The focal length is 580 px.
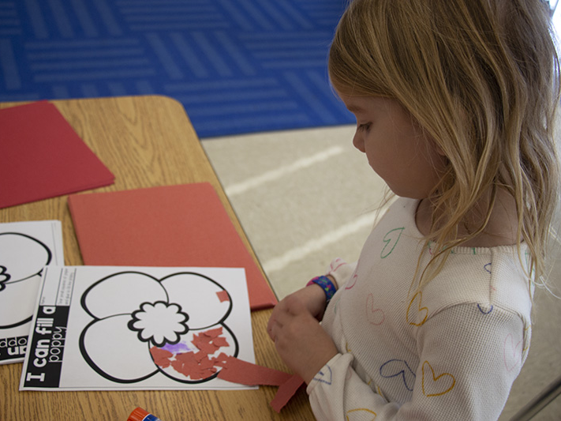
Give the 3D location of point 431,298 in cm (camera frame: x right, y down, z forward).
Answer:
(15, 8, 56)

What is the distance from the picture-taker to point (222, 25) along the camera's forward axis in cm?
315

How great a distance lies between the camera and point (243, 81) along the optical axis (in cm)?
274

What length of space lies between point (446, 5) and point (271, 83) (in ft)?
7.53

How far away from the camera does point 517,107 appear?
53 cm

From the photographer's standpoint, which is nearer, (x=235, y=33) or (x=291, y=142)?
(x=291, y=142)

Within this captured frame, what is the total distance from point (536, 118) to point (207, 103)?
6.86ft

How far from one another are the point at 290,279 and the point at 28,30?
1908 mm

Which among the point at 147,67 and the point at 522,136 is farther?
the point at 147,67

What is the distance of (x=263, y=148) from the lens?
7.65ft

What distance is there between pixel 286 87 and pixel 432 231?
2.26 meters

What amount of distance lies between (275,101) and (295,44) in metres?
0.64

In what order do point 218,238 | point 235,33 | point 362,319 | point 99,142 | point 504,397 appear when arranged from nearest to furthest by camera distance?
1. point 504,397
2. point 362,319
3. point 218,238
4. point 99,142
5. point 235,33

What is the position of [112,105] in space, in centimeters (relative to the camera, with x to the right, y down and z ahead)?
(-32, -20, 112)

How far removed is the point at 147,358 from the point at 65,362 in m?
0.09

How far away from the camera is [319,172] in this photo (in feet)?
7.38

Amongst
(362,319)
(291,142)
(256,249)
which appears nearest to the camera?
(362,319)

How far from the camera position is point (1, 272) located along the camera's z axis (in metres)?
0.73

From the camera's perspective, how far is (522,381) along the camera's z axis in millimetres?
1224

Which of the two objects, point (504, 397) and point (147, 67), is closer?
point (504, 397)

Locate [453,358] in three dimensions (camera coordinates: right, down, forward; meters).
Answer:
(0.15, 0.13, 0.52)

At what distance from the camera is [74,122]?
1055 mm

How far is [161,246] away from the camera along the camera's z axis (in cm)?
81
